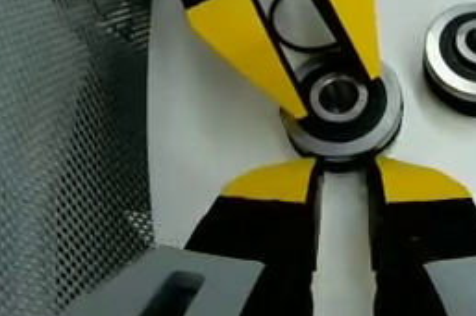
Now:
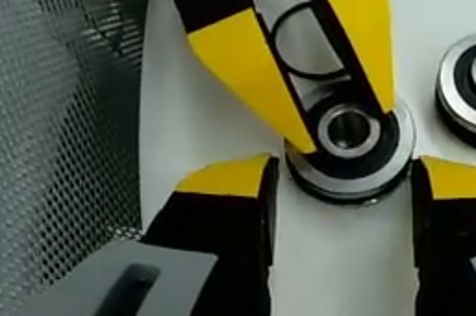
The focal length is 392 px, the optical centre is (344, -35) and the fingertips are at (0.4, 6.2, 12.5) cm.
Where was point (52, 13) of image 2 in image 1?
[63, 5]
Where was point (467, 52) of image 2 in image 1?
[452, 22]
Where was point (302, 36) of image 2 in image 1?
[298, 12]
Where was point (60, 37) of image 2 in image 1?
[70, 24]
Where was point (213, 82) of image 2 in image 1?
[211, 53]
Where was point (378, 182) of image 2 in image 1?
[367, 145]
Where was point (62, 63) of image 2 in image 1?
[73, 49]
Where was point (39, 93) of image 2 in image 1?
[52, 77]
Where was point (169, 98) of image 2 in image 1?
[174, 77]
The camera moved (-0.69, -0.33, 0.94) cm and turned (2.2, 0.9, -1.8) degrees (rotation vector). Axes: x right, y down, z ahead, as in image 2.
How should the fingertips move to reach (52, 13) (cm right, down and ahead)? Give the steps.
Same point in image 1: (63, 5)
Lens distortion: too large to triangulate
Depth ≈ 15.9 cm
Right of the camera ≈ -14.9 cm
Down from the camera ≈ 2.5 cm
Offset = (right, down, depth) - fingertips = (-14.9, 2.5, 15.9) - (0.4, 6.2, 12.5) = (-15.3, -3.7, 3.4) cm
Between the fingers? no
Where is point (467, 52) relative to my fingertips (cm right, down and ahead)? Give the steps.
Same point in image 1: (452, 22)
Lens distortion: too large to triangulate
Depth ≈ 13.5 cm
Right of the camera ≈ 4.5 cm
Down from the camera ≈ 3.2 cm
Offset = (right, down, depth) - fingertips = (4.5, 3.2, 13.5) - (0.4, 6.2, 12.5) = (4.1, -3.0, 1.0) cm
Between the fingers? no
